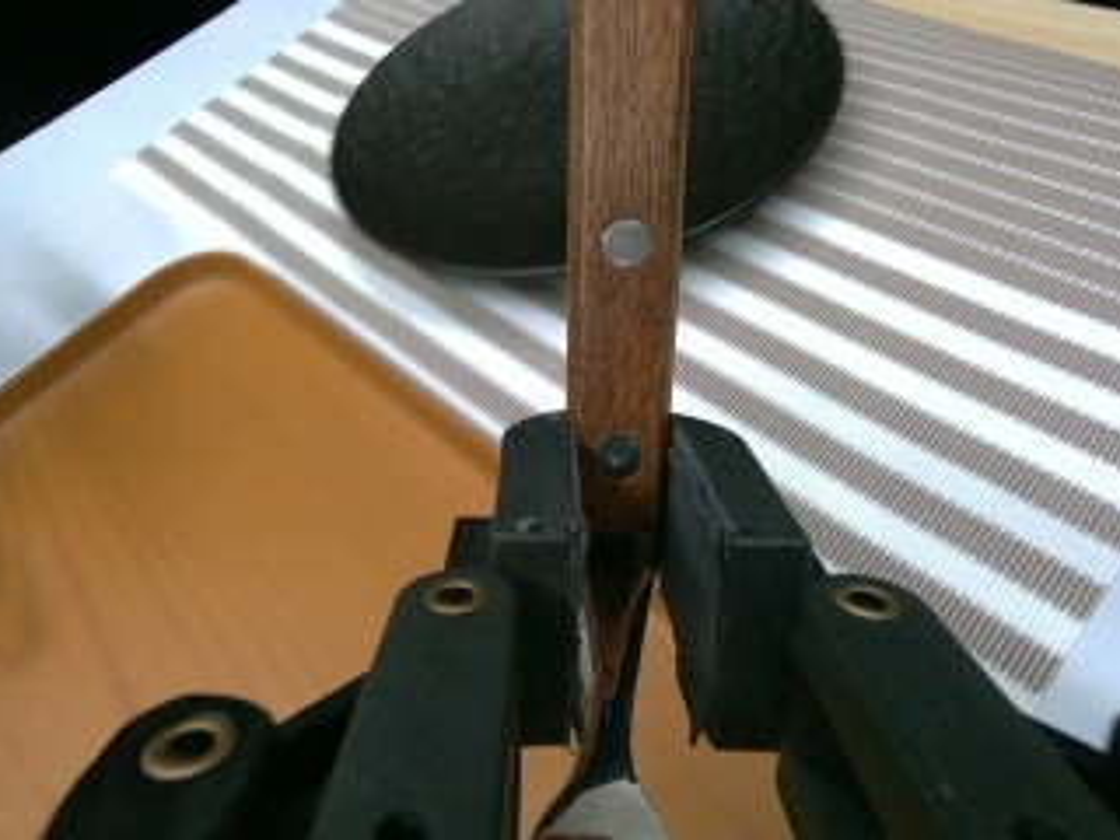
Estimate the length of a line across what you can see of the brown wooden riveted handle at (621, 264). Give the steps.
True size ≈ 1.2 cm
Edge pixels: (568, 264), (676, 266)
Size in pixels = √((676 − 568)² + (266 − 264)²) = 108 px
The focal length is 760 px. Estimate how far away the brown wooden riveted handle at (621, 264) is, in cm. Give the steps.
Depth = focal length × true size / size in pixels = 760 × 1.2 / 108 = 8.4 cm
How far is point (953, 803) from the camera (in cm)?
4.6
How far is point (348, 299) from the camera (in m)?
0.302
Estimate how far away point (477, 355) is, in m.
0.270
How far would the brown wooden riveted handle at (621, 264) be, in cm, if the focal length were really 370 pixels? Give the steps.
Depth = focal length × true size / size in pixels = 370 × 1.2 / 108 = 4.1 cm
